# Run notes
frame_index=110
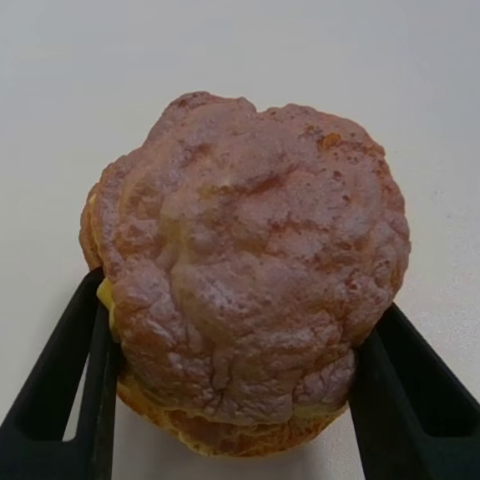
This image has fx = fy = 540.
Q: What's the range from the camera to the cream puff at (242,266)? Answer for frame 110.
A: 9.7 centimeters
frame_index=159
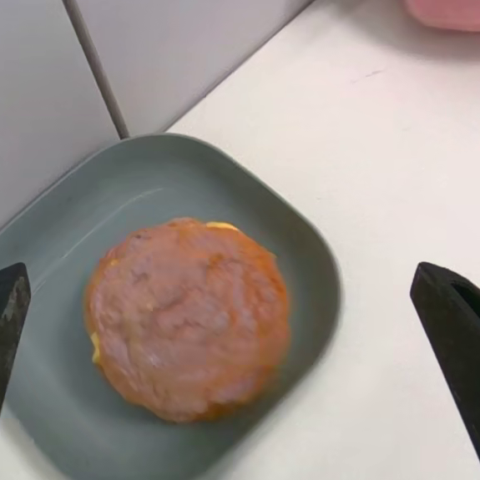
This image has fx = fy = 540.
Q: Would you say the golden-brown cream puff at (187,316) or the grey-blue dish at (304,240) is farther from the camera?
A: The grey-blue dish
